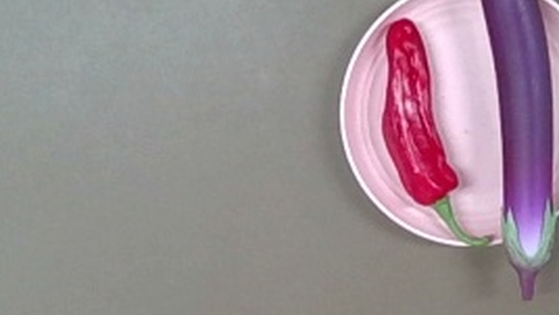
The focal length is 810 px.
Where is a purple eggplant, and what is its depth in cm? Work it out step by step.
Location: (514, 15)
Endpoints: (500, 123), (552, 118)
Span in the image = √((552 - 500)² + (123 - 118)²) = 52 px
Physical span ≈ 3.6 cm
Distance from the camera = focal length × physical span / span in the image = 810 × 3.6 / 52 = 56.1 cm
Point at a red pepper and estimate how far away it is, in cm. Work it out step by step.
Location: (430, 180)
Endpoints: (386, 37), (450, 231)
Span in the image = √((450 - 386)² + (231 - 37)²) = 204 px
Physical span ≈ 15.2 cm
Distance from the camera = focal length × physical span / span in the image = 810 × 15.2 / 204 = 60.4 cm
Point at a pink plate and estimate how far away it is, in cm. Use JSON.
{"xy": [443, 9], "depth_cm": 60.3}
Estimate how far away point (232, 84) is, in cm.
62.4
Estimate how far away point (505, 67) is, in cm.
55.6
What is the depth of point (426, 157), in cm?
59.6
